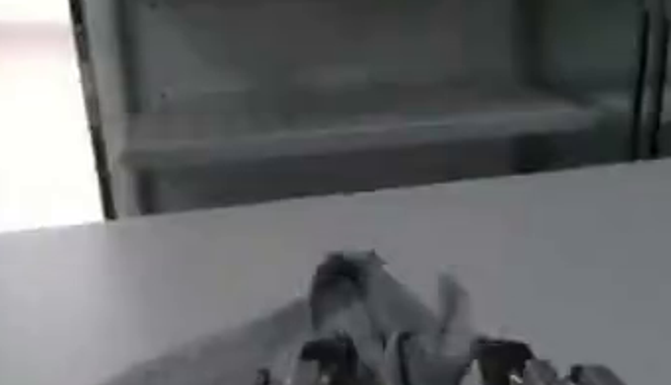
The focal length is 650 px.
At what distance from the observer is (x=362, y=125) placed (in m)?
1.212

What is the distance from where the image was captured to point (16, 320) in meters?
0.446

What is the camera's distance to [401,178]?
1582 mm

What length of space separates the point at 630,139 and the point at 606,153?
0.097 metres

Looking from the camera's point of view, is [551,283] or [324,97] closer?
[551,283]

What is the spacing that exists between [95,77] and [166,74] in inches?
18.44

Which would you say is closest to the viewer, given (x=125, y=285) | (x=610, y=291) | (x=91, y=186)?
(x=610, y=291)

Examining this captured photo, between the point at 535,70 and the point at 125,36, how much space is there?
3.062 ft

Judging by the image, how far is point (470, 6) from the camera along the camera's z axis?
1.516 m

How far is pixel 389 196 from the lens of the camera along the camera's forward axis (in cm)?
64.0

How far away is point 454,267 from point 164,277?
21.8 centimetres

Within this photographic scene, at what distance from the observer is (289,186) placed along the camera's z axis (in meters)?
1.537

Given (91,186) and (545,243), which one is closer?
(545,243)

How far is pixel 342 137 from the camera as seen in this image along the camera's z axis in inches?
46.18

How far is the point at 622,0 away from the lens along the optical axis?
4.180ft

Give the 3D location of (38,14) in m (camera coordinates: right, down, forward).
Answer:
(-0.690, -0.414, 1.560)

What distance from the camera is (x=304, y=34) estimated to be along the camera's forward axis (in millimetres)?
1465

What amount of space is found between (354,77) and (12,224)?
36.99 inches

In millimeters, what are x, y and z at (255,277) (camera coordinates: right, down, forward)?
(-58, 63, 489)

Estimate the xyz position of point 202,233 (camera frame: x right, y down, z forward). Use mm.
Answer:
(-115, 36, 577)

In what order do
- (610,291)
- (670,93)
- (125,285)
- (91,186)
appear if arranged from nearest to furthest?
(610,291), (125,285), (670,93), (91,186)

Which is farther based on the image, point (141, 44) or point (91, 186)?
point (91, 186)

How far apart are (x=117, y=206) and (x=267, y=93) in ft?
1.719
